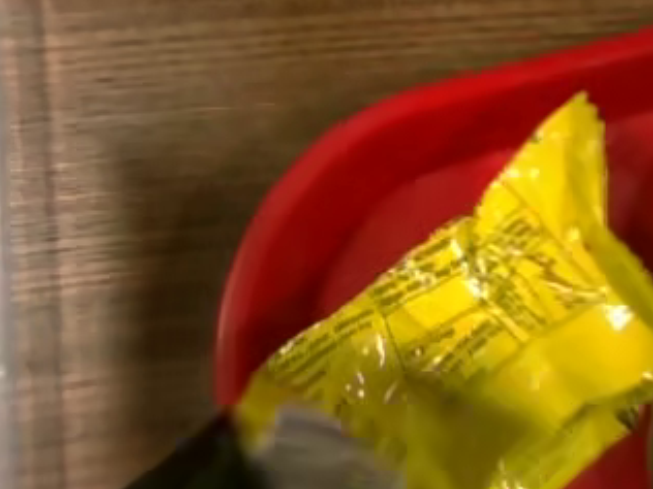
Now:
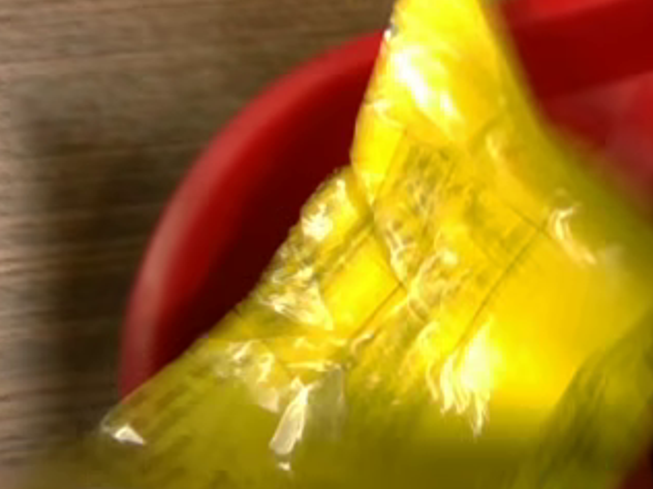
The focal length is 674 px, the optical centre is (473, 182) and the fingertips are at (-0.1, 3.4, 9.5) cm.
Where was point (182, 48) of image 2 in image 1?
[244, 103]
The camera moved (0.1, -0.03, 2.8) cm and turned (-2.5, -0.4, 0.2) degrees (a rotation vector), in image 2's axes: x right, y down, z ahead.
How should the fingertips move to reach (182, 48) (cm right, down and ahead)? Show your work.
Match in image 1: (244, 103)
Lens distortion: small
Without the rotation = (244, 103) rotated by (2.5, 0.4, -0.2) degrees = (248, 74)
Disparity in x = 248 - 182 = 66 px
Pixels from centre = 248 - 473 = -225 px
Depth = (focal length * move right - pixels from centre * move ahead) / disparity = (674 * 0.1 - (-225) * 2.8) / 66 = (67.4 - (-630)) / 66 = 697.4 / 66 = 10.6 cm
Right of the camera = (x - centre x) * depth / focal length = (182 - 473) * 10.6 / 674 = -4.6 cm
Down from the camera = (y - centre y) * depth / focal length = (48 - 182) * 10.6 / 674 = -2.1 cm
From the fingertips = (right, down, depth) - fingertips = (-4.6, -2.1, 10.6) - (-0.1, 3.4, 9.5) = (-4.5, -5.5, 1.1) cm
Would the fingertips close on that exact spot? no
